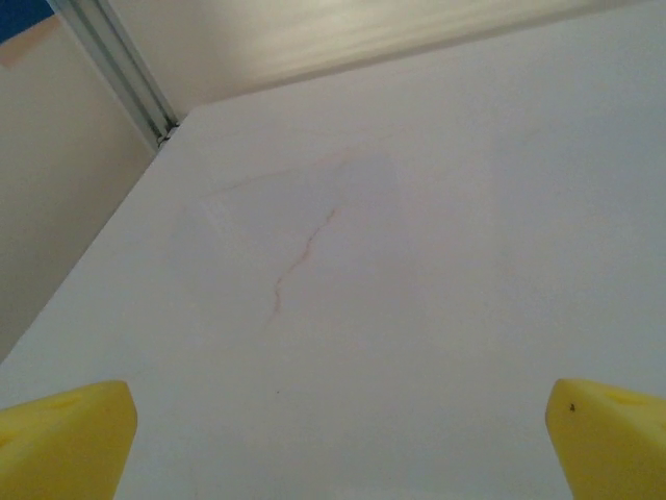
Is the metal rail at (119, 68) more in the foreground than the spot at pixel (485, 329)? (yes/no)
no
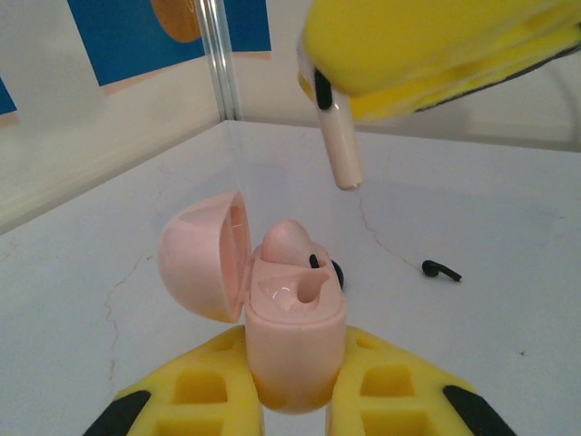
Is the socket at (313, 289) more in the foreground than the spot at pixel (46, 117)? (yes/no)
yes
